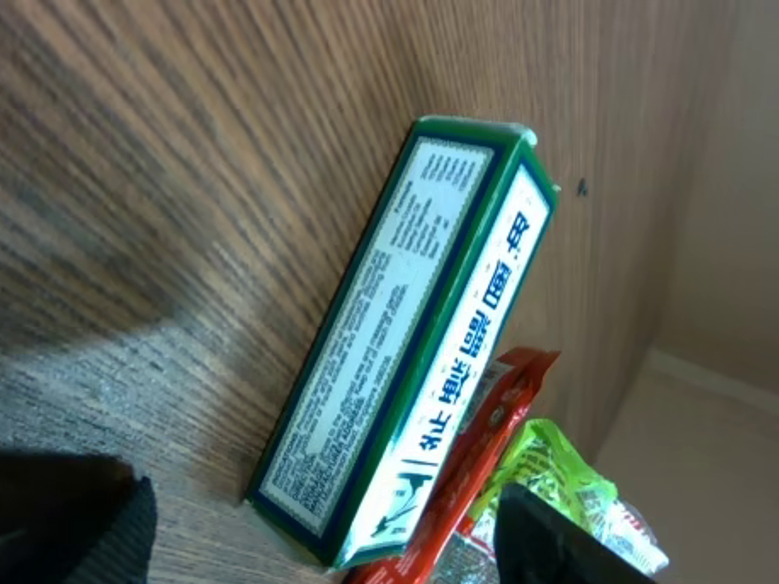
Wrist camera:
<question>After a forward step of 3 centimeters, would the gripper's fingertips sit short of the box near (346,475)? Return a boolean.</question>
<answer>False</answer>
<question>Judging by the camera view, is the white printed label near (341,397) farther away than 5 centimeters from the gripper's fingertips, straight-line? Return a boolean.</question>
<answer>False</answer>
